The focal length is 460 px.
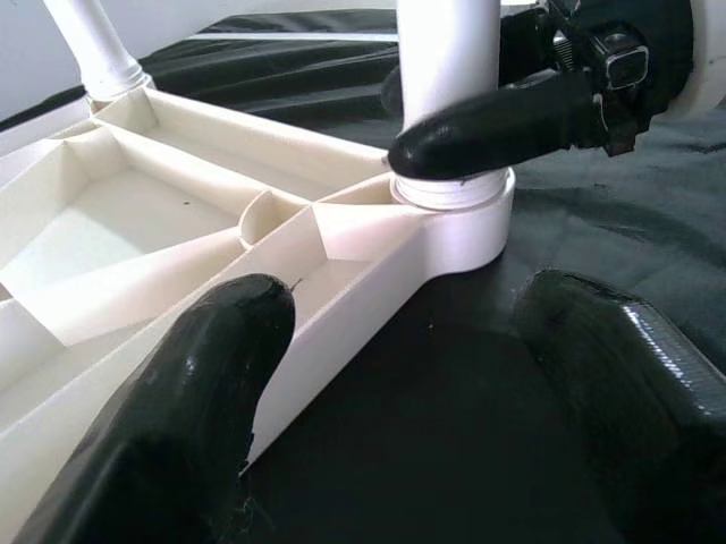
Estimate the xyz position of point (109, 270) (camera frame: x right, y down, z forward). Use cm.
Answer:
(-10.7, -0.1, 19.2)

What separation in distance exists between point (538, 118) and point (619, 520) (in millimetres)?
120

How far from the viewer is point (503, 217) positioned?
200 millimetres

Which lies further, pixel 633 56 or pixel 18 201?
pixel 18 201

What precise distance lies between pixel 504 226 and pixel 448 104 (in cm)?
6.0

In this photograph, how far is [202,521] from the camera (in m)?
0.064

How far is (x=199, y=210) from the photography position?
0.271 m

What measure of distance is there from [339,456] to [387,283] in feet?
0.215

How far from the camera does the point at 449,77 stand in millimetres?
168

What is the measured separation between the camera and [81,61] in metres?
0.352

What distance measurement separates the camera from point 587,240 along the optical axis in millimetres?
220

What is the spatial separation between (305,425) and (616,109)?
153mm

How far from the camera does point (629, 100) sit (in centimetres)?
15.3

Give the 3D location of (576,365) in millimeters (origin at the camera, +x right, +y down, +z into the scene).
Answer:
(34, 15, 77)

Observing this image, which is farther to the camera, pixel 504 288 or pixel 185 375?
pixel 504 288

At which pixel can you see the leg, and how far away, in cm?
(448, 67), 16.6 cm

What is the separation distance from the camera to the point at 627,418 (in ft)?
0.214

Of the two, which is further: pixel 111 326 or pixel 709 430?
pixel 111 326
